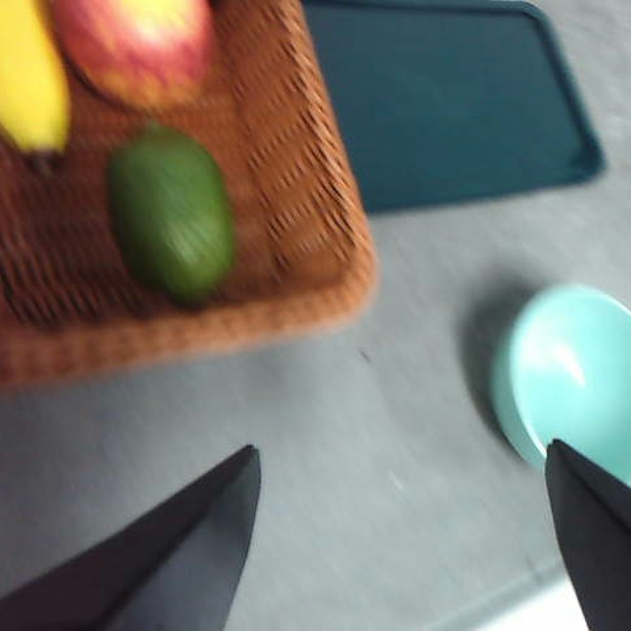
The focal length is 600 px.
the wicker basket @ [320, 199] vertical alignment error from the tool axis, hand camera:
1.9 cm up.
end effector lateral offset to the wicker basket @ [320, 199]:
4.6 cm to the left.
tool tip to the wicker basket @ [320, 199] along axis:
21.0 cm.
